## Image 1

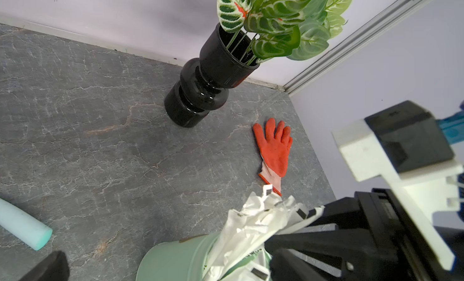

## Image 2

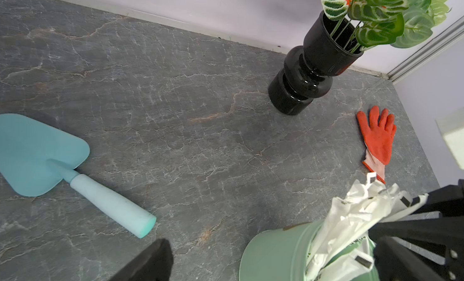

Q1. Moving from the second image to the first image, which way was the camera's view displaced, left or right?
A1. right

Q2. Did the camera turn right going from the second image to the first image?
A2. yes

